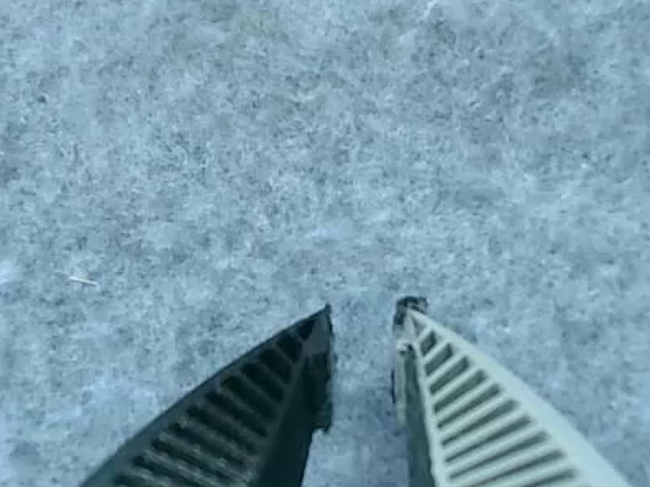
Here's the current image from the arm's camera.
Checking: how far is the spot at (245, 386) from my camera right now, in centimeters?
~10.7 centimeters
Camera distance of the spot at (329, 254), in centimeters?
~13.6 centimeters
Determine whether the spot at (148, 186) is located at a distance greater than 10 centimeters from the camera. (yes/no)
yes
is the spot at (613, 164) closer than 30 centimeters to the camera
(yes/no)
yes
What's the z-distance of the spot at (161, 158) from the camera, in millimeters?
~147 millimeters
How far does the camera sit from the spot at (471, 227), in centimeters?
~12.8 centimeters
